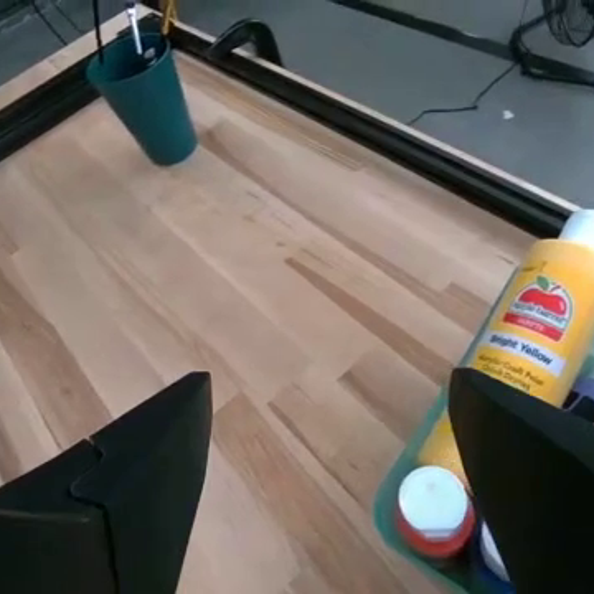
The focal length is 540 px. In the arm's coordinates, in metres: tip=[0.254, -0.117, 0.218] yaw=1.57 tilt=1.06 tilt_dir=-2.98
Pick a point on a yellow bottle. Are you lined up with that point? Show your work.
Yellow bottle: pixel (555, 302)
Where the gripper would land if lowered vertically: (415, 562)
Offset right in the picture ≈ 0.086 m
Offset up in the picture ≈ 0.108 m
Picture right, in the arm's axes = (cos(yaw), sin(yaw)) = (cos(1.57), sin(1.57)) = (0.001, 1.000)
Picture up, in the arm's axes = (-sin(yaw), cos(yaw)) = (-1.000, 0.001)
Move = offset right × picture right + offset up × picture up = 0.086 × (0.001, 1.000) + 0.108 × (-1.000, 0.001) = (-0.108, 0.086) m
Goal = tip + move = (0.254, -0.117) + (-0.108, 0.086) = (0.146, -0.031) m
Length of the move = √((-0.108)² + 0.086²) = 0.138 m
Lined up (within 0.02 m)? 0.138 ≥ 0.02, so no
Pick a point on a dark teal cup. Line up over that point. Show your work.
Dark teal cup: pixel (134, 81)
Where the gripper would land if lowered vertically: (415, 562)
Offset right in the picture ≈ -0.183 m
Offset up in the picture ≈ 0.388 m
Picture right, in the arm's axes = (cos(yaw), sin(yaw)) = (cos(1.57), sin(1.57)) = (0.001, 1.000)
Picture up, in the arm's axes = (-sin(yaw), cos(yaw)) = (-1.000, 0.001)
Move = offset right × picture right + offset up × picture up = -0.183 × (0.001, 1.000) + 0.388 × (-1.000, 0.001) = (-0.388, -0.183) m
Goal = tip + move = (0.254, -0.117) + (-0.388, -0.183) = (-0.134, -0.300) m
Length of the move = √((-0.388)² + (-0.183)²) = 0.429 m
Lined up before the move (within 0.02 m)? 0.429 ≥ 0.02, so no
